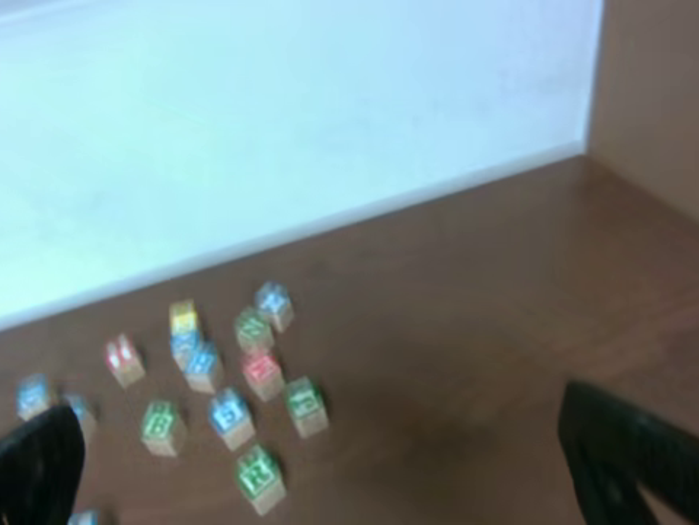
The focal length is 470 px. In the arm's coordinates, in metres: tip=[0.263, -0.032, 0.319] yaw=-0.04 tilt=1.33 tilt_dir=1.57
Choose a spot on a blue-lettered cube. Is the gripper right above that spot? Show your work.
Blue-lettered cube: pixel (230, 417)
Where the gripper would land: below the picture
Error right in the picture ≈ -0.123 m
Error up in the picture ≈ 0.201 m
Picture right, in the arm's axes = (cos(yaw), sin(yaw)) = (cos(-0.04), sin(-0.04)) = (0.999, -0.040)
Picture up, in the arm's axes = (-sin(yaw), cos(yaw)) = (0.040, 0.999)
Move = error right * picture right + error up * picture up = -0.123 * (0.999, -0.040) + 0.201 * (0.040, 0.999) = (-0.115, 0.206) m
Goal = tip + move = (0.263, -0.032) + (-0.115, 0.206) = (0.148, 0.174) m
Distance to move = sqrt((-0.115)^2 + 0.206^2) = 0.236 m
Lined up (within 0.02 m)? 0.236 >= 0.02, so no
